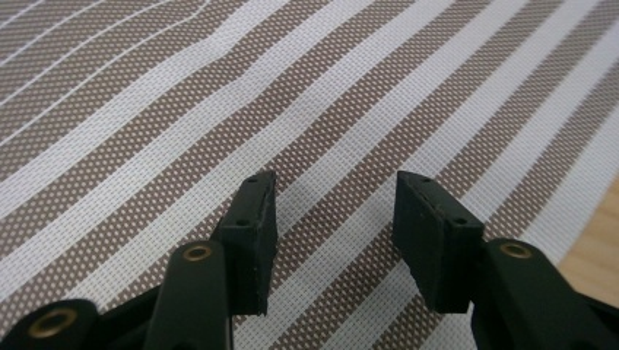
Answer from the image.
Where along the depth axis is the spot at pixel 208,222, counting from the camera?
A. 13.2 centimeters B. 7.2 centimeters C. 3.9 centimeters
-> A. 13.2 centimeters
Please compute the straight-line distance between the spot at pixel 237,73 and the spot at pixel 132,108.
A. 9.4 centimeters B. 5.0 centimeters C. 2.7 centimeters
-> B. 5.0 centimeters
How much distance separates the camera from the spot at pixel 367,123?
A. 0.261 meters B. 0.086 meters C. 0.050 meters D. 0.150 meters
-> D. 0.150 meters
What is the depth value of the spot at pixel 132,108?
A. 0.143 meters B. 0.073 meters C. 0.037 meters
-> A. 0.143 meters
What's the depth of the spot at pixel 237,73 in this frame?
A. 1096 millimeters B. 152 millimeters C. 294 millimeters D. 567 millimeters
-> B. 152 millimeters
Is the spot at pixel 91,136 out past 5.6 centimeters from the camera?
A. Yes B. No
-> A. Yes
